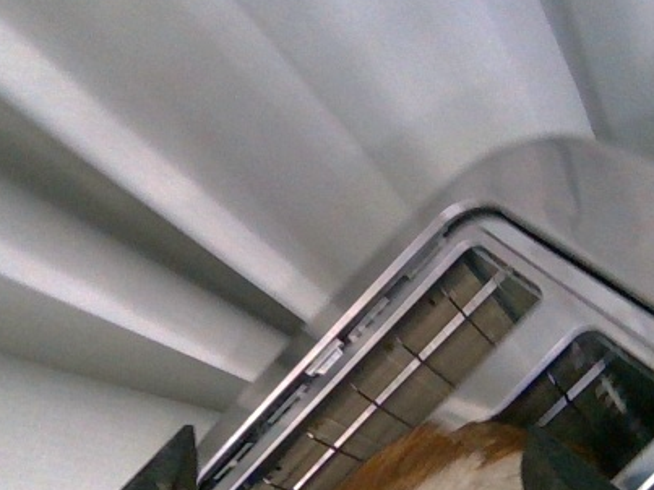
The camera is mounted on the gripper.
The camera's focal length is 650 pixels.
Could you estimate how far the spot at column 494, row 174 is from the camera?
[1] 14.5 cm
[2] 24.7 cm
Answer: [2]
In terms of distance to the camera, which is greater: the spot at column 388, row 73 or the spot at column 500, row 343?
[1] the spot at column 388, row 73
[2] the spot at column 500, row 343
Answer: [1]
How far apart, point to point, are the spot at column 500, row 343 and the spot at column 645, row 80?
[1] 17.2 cm
[2] 94.4 cm
[3] 53.6 cm
[4] 30.4 cm
Answer: [4]
